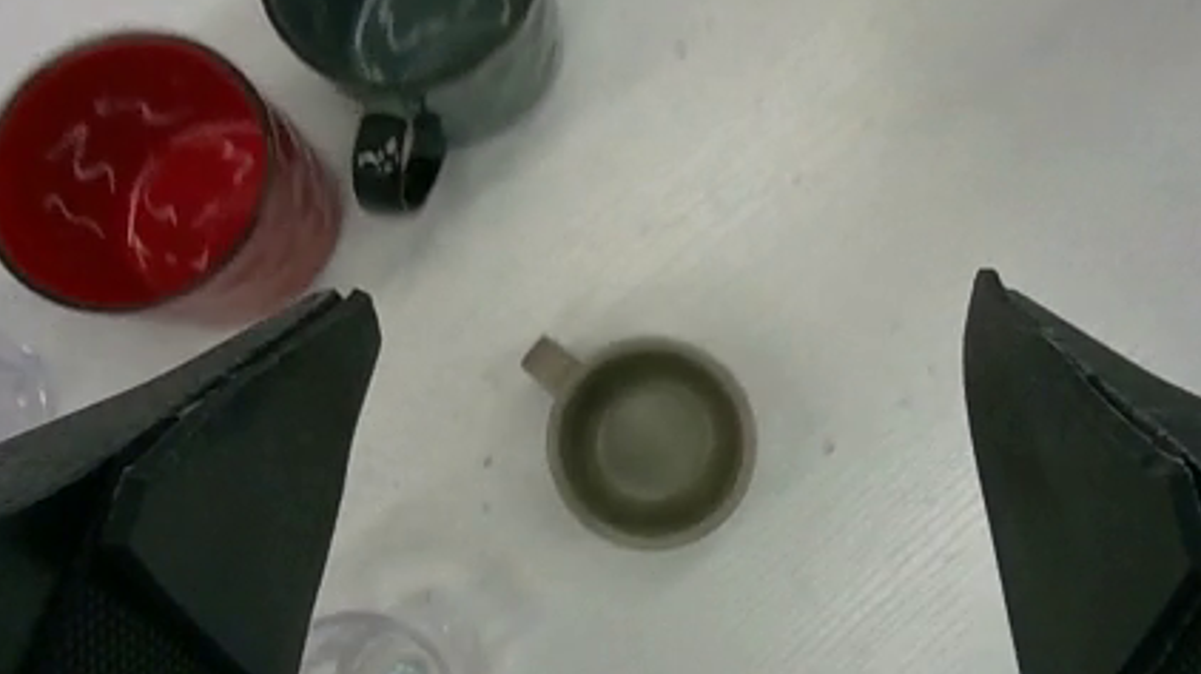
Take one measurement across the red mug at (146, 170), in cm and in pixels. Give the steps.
Physical size: about 8.7 cm
Endpoints: (65, 306), (217, 55)
Apparent size = sqrt((217 - 65)^2 + (306 - 55)^2) = 293 px
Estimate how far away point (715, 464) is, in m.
0.382
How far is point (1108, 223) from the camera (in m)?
0.423
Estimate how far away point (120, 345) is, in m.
0.402
